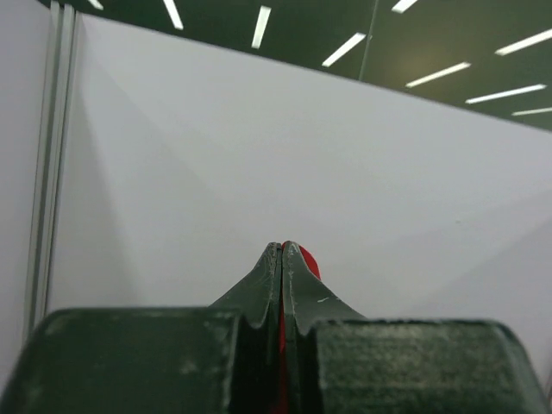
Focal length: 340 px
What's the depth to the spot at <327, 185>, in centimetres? 67.7 cm
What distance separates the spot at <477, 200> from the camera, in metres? 0.727 m
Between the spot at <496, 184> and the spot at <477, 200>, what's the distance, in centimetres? 5.5 cm
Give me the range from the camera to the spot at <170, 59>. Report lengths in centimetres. 59.6 cm
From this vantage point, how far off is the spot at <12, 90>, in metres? 0.488 m
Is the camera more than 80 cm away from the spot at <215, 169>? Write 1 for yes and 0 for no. 0
